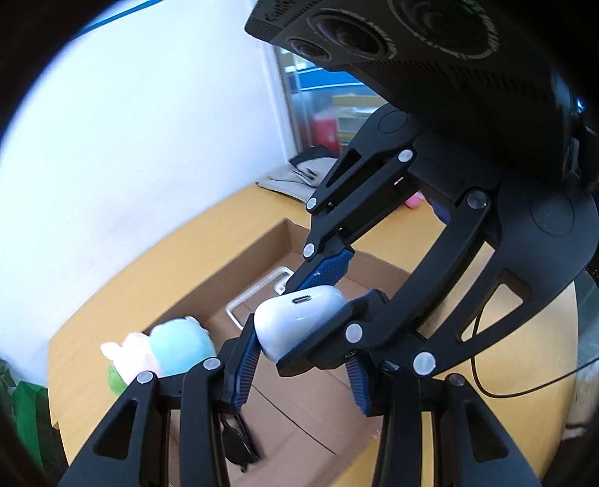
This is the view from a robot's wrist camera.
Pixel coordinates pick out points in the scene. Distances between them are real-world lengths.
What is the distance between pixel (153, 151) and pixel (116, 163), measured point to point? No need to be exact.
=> 13 centimetres
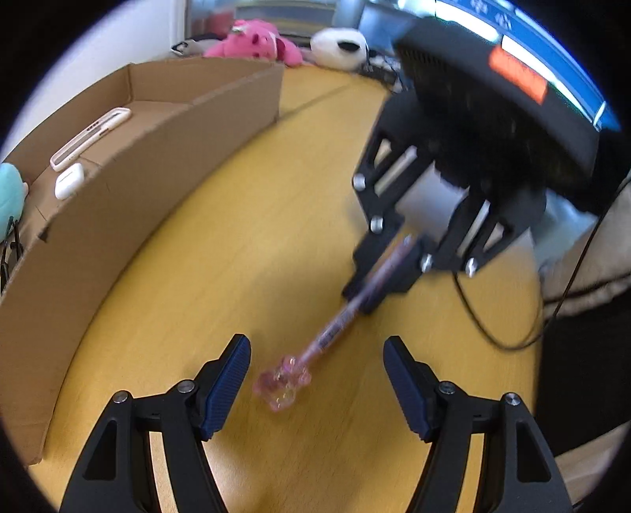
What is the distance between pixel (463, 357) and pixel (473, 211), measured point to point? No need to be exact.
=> 10 centimetres
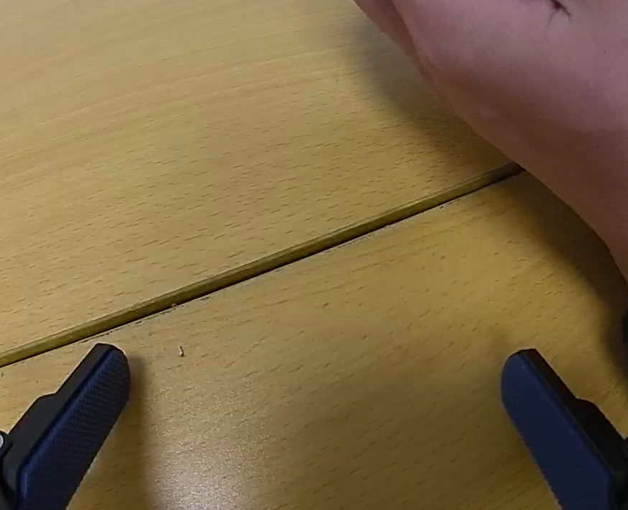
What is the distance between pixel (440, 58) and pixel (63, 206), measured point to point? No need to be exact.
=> 13 centimetres
